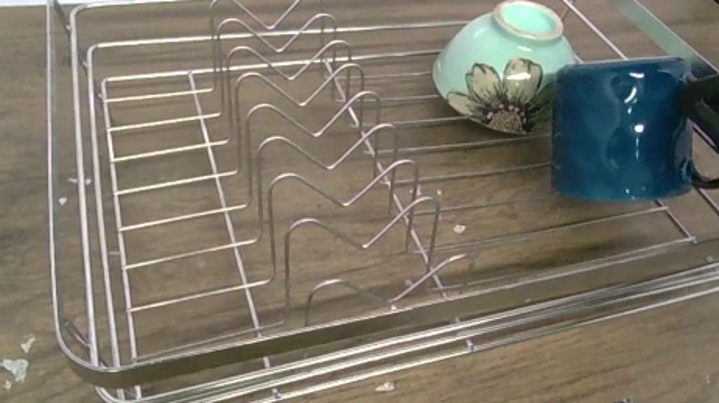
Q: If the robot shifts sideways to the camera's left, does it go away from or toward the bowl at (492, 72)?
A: away from
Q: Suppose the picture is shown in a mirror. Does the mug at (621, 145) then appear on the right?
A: no
